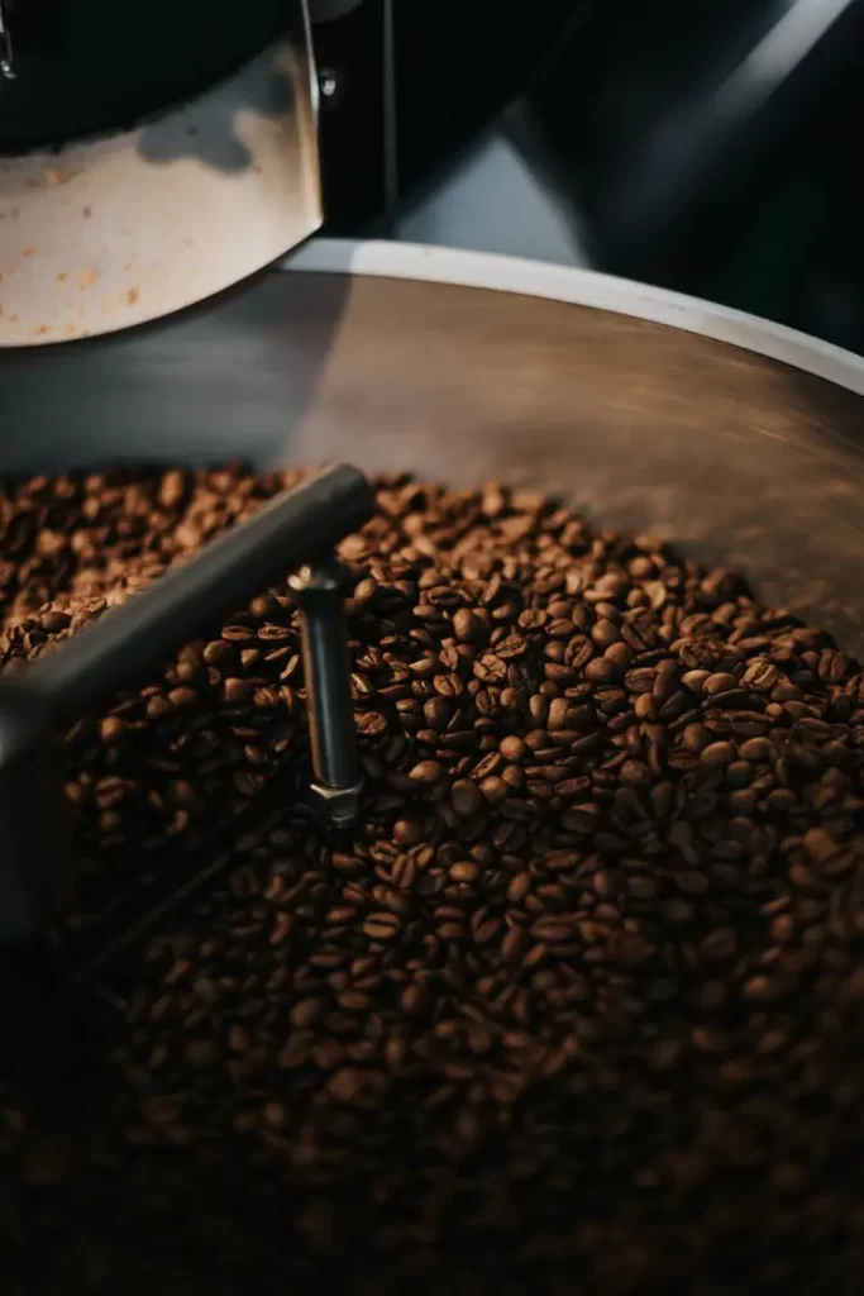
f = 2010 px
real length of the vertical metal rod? 0.077 m
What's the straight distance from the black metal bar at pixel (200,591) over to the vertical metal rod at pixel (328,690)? 0.082 m
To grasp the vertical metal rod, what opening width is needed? 0.012 m
